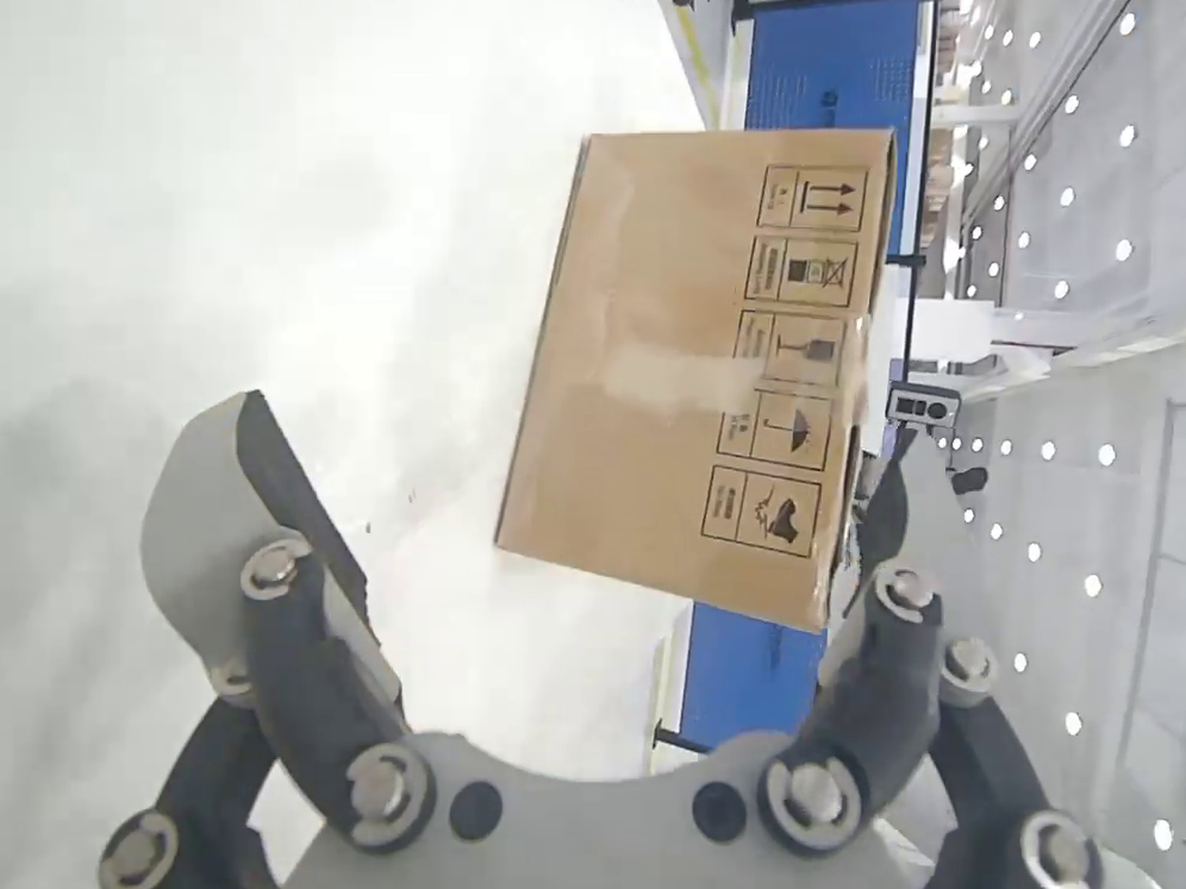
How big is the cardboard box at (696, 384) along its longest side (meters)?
about 0.22 m
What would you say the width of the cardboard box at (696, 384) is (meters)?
about 0.16 m
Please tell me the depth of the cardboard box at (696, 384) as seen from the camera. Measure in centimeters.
about 27 cm
